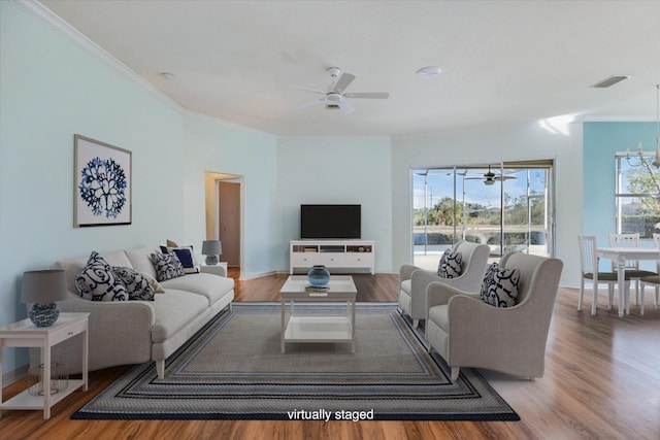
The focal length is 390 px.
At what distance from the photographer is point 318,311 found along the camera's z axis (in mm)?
4781

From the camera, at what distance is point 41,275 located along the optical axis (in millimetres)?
2373

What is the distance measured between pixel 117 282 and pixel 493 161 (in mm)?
6330

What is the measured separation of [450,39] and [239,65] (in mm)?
2105

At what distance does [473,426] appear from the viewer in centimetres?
226

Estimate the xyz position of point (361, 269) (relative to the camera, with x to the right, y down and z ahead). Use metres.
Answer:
(0.64, 1.00, 7.93)

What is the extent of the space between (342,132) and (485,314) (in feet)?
17.7

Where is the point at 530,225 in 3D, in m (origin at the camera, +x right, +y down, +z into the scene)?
(3.81, 0.10, 7.42)

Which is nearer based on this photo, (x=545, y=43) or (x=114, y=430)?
(x=114, y=430)

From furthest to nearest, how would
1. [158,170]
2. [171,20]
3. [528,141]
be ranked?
[528,141] → [158,170] → [171,20]

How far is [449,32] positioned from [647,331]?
12.1 ft

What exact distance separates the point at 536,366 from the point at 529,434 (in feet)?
2.52

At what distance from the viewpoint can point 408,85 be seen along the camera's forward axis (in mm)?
4707

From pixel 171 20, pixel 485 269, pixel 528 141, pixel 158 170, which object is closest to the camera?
pixel 171 20

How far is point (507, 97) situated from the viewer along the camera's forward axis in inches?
207

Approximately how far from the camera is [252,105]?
5668 millimetres

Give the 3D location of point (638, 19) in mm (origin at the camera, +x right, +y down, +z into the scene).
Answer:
(2472, -1610, 3127)

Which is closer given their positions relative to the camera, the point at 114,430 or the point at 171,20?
the point at 114,430

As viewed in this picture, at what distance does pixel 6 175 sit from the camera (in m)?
2.73

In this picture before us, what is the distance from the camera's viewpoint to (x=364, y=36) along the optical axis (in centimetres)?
344

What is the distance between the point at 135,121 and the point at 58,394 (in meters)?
3.12

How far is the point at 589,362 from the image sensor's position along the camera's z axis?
322cm

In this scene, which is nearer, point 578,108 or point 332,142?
point 578,108
